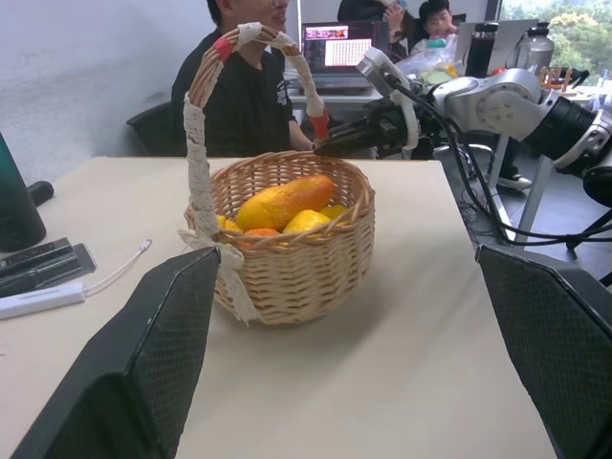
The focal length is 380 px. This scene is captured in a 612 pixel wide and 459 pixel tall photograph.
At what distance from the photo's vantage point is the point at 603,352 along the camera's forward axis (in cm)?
6.1

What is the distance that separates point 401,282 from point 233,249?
0.217m

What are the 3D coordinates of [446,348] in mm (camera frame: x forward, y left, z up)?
(350, -131, -110)

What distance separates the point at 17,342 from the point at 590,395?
1.548 feet

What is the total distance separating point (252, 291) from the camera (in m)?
0.325

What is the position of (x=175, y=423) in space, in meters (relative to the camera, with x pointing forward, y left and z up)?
(0.069, 0.024, -0.035)

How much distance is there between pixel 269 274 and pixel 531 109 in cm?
29.9

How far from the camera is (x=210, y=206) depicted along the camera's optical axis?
0.968 feet

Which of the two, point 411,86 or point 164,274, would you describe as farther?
point 411,86

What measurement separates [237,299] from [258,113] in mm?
717

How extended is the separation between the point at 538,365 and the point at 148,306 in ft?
0.255

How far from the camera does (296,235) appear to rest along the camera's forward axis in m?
0.304

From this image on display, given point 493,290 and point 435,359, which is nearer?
point 493,290

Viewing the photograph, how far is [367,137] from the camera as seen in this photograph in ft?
1.361

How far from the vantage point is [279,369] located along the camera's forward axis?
0.331 m

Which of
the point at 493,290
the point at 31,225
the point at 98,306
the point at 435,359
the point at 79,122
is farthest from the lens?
the point at 79,122

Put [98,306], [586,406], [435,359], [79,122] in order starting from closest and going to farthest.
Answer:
[586,406], [435,359], [98,306], [79,122]

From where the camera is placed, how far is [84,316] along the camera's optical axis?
1.343ft

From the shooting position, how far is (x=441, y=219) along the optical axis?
55.3 cm

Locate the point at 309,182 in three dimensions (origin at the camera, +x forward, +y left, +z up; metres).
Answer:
(0.421, -0.004, 0.054)

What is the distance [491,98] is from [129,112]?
0.832 meters

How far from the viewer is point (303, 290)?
331 mm

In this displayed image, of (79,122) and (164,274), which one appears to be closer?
(164,274)
